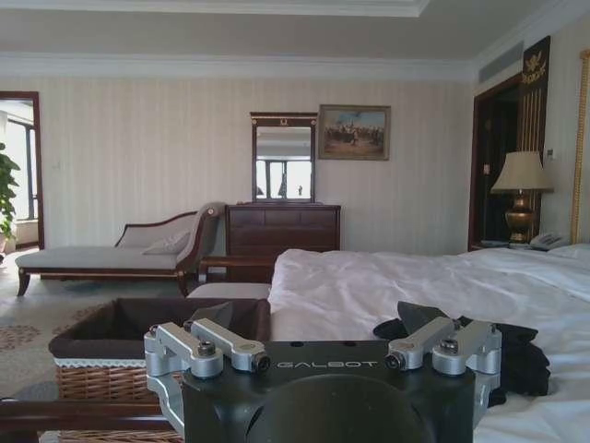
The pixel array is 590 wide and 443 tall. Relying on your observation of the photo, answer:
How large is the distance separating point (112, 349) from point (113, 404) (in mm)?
111

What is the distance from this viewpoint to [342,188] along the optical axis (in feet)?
13.21

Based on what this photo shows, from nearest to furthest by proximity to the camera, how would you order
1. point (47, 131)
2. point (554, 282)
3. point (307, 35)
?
point (554, 282), point (307, 35), point (47, 131)

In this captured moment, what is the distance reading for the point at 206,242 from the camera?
3.51 m

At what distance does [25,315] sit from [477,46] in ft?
15.29

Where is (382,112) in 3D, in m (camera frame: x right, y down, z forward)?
(0.939, -1.247, 3.979)

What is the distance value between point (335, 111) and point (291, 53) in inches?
29.28

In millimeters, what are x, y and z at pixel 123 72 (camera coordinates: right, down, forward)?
(-1842, -1634, 3847)

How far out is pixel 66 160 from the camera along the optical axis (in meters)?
3.89

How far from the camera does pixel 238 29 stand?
10.662ft

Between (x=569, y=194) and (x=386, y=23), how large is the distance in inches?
79.13

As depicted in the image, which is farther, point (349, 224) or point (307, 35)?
point (349, 224)

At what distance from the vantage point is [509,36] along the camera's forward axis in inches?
130.31

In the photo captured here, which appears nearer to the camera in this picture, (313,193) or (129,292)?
(129,292)

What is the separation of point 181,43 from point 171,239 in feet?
6.25

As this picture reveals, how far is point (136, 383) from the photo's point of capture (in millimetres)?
688

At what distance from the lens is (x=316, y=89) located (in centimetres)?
393.8

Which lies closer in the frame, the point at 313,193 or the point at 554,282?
the point at 554,282

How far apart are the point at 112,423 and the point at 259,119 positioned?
3.62m

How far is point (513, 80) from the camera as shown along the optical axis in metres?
3.25

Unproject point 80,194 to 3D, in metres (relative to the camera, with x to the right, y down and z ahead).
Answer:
(-2.331, -0.345, 3.913)

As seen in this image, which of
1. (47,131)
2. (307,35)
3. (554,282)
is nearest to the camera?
(554,282)

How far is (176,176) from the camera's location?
3.94 m
